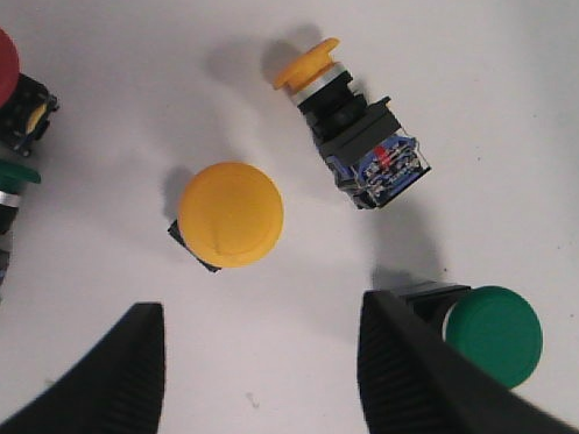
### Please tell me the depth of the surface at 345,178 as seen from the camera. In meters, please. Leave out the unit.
0.279

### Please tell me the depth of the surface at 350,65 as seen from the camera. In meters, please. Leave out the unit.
0.306

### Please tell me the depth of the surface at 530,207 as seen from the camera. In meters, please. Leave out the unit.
0.323

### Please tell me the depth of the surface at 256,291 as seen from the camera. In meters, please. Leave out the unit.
0.291

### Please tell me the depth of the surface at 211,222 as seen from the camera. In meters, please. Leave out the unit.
0.209

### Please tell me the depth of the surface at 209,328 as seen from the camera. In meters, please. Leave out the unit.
0.287

